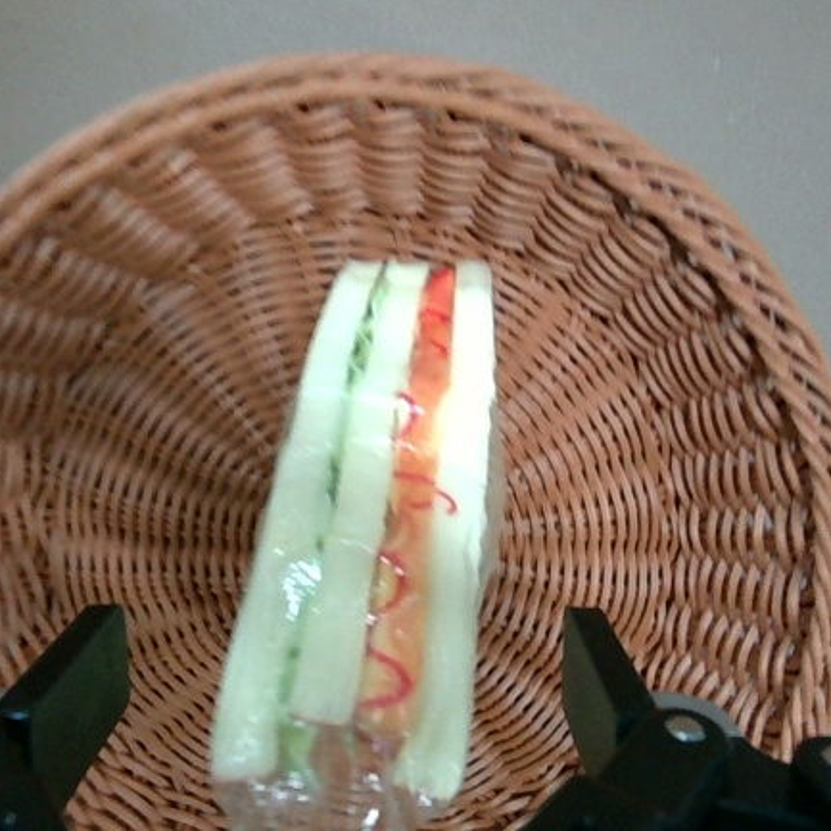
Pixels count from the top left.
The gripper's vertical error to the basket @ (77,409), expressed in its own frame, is 3 cm up.
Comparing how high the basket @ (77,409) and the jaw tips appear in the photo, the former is higher.
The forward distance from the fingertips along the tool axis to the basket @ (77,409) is 9 cm.
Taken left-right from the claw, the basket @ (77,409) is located 10 cm to the left.
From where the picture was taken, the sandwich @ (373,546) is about 16 cm away.
